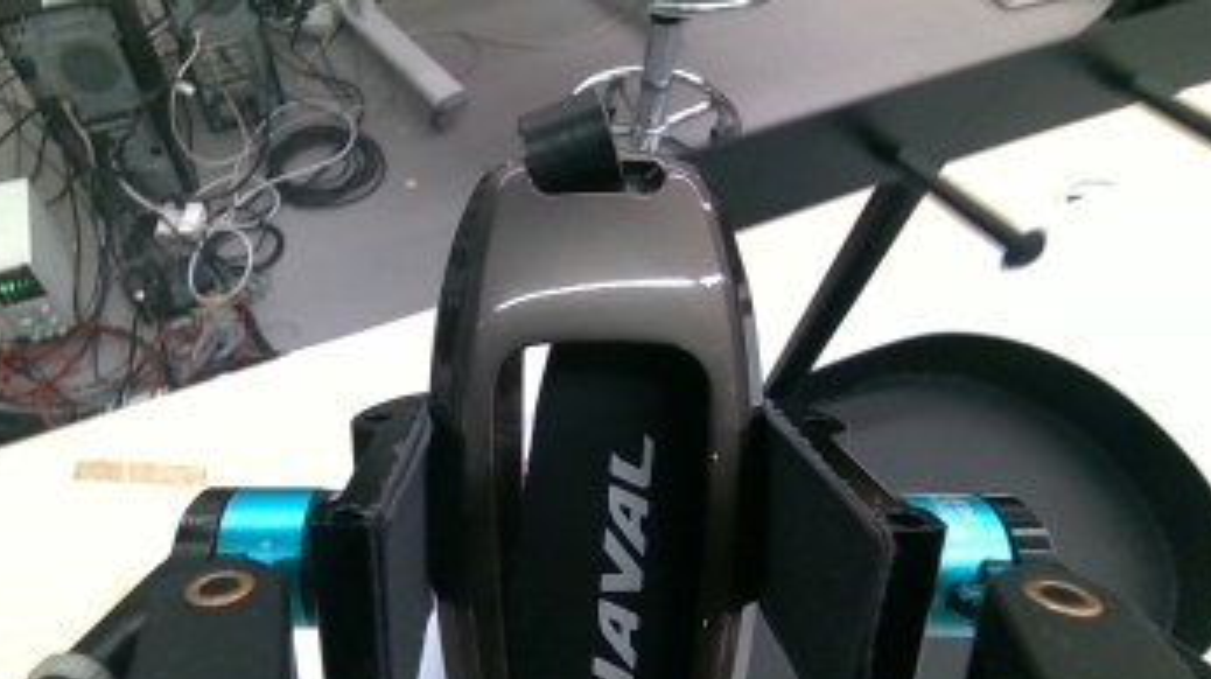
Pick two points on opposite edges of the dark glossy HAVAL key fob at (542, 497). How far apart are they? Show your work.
Physical span ≈ 3.3 cm
Edge pixels: (432, 497), (736, 497)
Span in the image = 736 − 432 = 304 px
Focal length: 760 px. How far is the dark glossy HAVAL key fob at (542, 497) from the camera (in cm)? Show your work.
Distance = focal length × physical span / span in the image = 760 × 3.3 / 304 = 8.2 cm
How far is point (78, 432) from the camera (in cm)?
35.4
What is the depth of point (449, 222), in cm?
133.9
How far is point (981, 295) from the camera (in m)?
0.397
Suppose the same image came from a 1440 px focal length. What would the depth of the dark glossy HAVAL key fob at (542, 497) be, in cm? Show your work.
Distance = focal length × physical span / span in the image = 1440 × 3.3 / 304 = 15.6 cm
